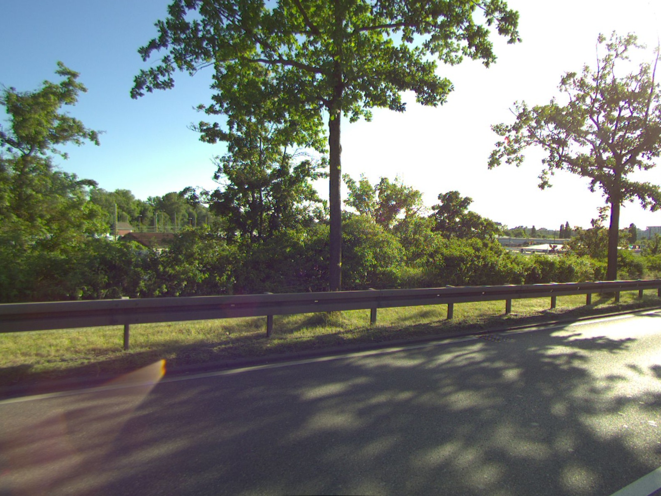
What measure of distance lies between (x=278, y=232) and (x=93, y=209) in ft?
25.3

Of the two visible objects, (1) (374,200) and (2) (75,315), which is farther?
(1) (374,200)

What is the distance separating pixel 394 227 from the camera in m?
15.2

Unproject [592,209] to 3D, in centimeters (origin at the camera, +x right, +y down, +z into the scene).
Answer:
(1977, -277, 3068)

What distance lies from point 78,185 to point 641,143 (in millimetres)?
18450

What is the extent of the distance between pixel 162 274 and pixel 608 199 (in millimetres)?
13313

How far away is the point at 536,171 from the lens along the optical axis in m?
14.8

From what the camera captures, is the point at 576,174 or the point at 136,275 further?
the point at 576,174

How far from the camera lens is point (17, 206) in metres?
12.7

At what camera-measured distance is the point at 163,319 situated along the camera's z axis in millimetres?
5109

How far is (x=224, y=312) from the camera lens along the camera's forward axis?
5.56 meters

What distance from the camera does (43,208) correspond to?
587 inches

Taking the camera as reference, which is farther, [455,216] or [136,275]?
[455,216]

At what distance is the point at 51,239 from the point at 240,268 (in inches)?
318

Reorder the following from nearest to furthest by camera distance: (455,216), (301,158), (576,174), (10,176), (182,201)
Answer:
(182,201)
(301,158)
(10,176)
(576,174)
(455,216)

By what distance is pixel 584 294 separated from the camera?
1174cm

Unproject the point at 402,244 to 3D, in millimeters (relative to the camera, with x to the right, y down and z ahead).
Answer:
(2773, -145, 15730)

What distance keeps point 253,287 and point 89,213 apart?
8.67 m

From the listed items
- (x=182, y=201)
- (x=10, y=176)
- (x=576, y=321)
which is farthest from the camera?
(x=10, y=176)

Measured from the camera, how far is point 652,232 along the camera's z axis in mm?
45838

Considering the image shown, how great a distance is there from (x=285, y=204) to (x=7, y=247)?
7.10m

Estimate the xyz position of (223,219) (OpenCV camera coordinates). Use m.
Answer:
(-3.52, -0.90, 13.36)

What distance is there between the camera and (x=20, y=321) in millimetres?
4414
